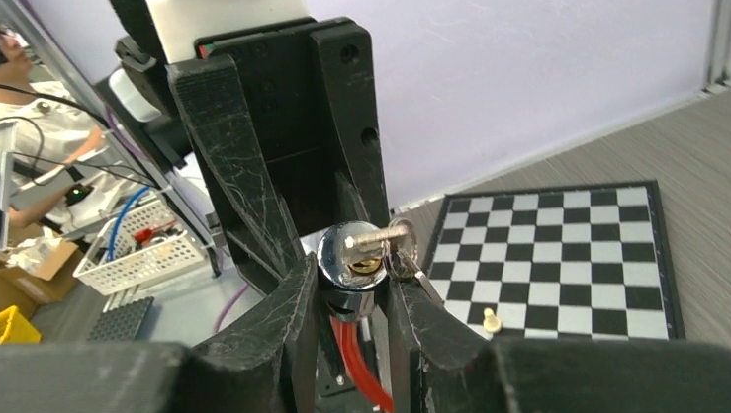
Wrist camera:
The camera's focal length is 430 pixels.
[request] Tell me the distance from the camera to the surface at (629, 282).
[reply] 0.503 metres
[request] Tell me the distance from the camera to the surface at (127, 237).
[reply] 1.091 metres
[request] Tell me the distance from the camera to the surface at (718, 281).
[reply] 0.485 metres
